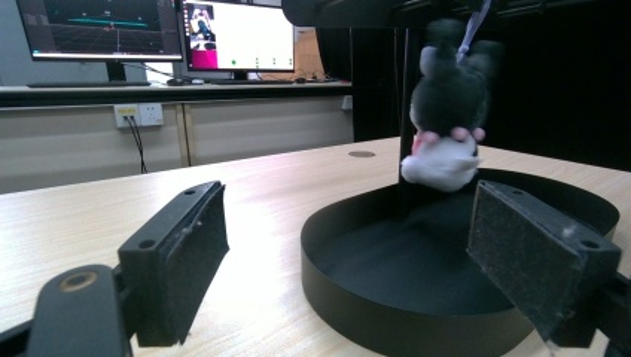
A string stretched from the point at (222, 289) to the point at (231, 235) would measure 7.6cm.
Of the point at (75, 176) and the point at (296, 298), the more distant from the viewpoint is the point at (75, 176).
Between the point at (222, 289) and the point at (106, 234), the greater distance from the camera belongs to the point at (106, 234).
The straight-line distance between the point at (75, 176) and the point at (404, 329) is 138.5cm.
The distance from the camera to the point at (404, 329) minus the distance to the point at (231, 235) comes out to -13.3cm.
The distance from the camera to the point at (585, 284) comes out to 6.2cm.
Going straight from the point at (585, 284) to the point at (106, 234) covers 34.7cm.
